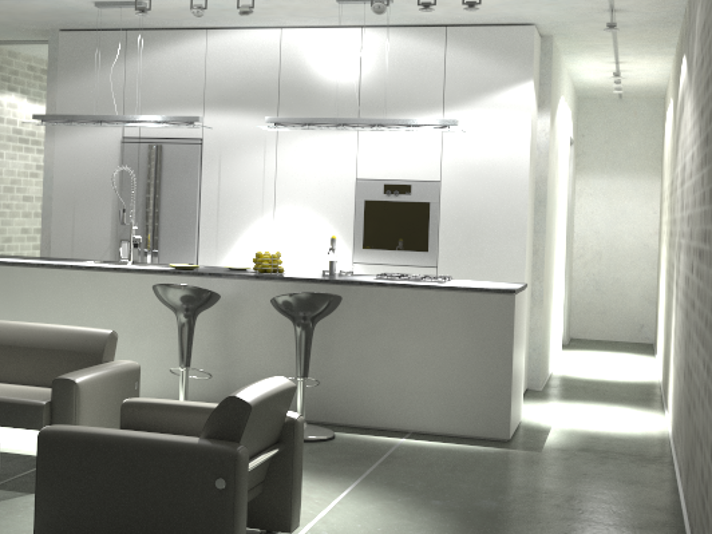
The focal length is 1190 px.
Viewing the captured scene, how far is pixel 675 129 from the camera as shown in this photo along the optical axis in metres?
10.1

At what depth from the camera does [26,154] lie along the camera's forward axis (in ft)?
36.9

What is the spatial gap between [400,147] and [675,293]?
246cm

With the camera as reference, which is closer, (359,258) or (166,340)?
(166,340)

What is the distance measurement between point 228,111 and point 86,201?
155 cm

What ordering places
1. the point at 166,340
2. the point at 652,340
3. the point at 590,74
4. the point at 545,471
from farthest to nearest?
1. the point at 652,340
2. the point at 590,74
3. the point at 166,340
4. the point at 545,471

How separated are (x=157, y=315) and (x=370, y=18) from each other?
3.02 meters

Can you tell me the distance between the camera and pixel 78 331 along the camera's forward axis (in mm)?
6658

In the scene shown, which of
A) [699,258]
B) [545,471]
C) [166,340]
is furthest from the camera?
[166,340]

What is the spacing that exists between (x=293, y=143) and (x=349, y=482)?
426cm

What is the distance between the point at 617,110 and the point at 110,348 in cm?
983

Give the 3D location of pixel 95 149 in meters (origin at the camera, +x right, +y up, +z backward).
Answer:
(-2.32, 1.05, -10.40)

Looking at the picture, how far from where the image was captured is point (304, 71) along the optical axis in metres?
9.95

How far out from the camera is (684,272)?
734cm

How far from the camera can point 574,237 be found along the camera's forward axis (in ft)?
49.6

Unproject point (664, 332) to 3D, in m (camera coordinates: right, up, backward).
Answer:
(2.76, -0.58, -11.03)

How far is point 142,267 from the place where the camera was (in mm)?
8540

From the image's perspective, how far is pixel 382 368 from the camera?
794 cm

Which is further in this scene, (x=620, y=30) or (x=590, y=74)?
(x=590, y=74)

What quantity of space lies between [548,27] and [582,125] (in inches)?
216

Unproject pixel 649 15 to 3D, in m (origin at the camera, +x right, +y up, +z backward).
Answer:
(2.19, 1.89, -9.07)

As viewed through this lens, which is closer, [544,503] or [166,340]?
[544,503]

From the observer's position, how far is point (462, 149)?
9682mm
